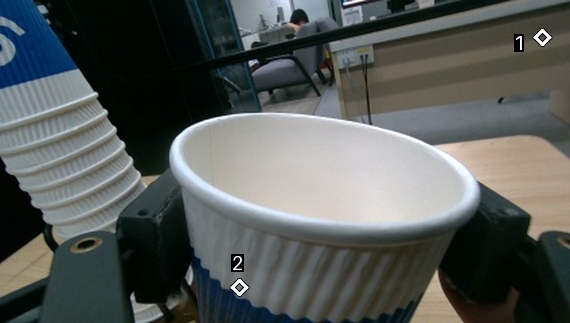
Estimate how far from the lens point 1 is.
About 118.7 centimeters
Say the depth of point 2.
About 6.1 centimeters
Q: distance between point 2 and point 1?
About 164.3 centimeters
